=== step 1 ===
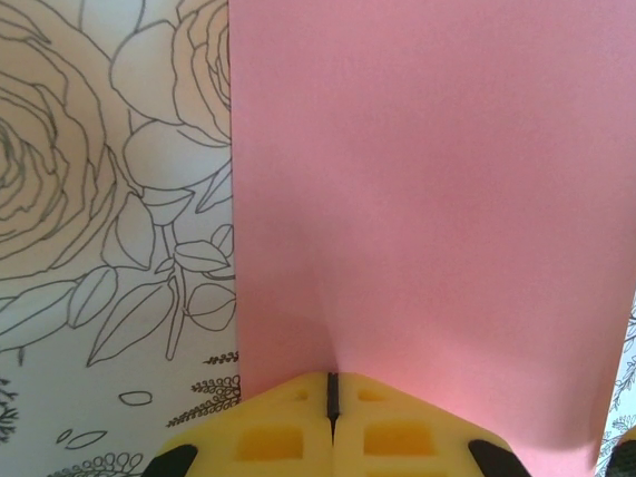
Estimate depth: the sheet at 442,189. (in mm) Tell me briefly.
92 mm, roughly.

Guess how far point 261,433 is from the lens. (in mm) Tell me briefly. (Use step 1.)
Close to 71 mm.

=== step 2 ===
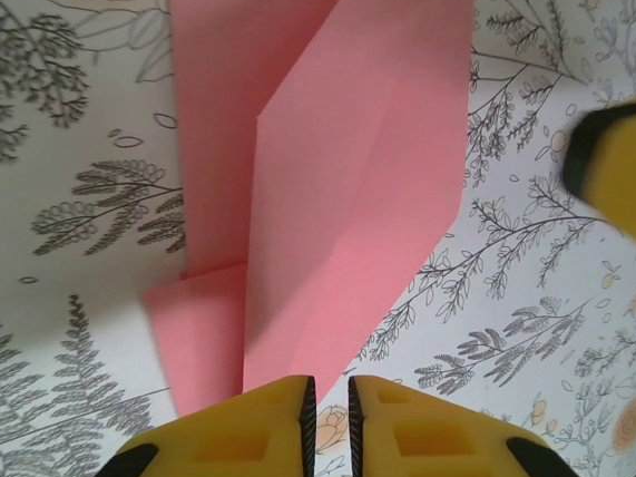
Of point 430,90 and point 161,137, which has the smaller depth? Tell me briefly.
Point 161,137 is the nearer one.

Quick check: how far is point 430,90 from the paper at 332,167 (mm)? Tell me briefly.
Looks like 44 mm.

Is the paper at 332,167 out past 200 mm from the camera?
no

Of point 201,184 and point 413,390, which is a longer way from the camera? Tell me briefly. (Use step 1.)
point 413,390

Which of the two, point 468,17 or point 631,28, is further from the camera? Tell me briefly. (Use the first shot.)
The more distant is point 631,28.

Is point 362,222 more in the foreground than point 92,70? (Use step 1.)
no

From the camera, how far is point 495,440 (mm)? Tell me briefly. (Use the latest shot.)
The camera is 62 mm from point 495,440.

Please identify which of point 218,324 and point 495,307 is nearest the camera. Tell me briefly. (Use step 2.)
Point 218,324 is closer to the camera.

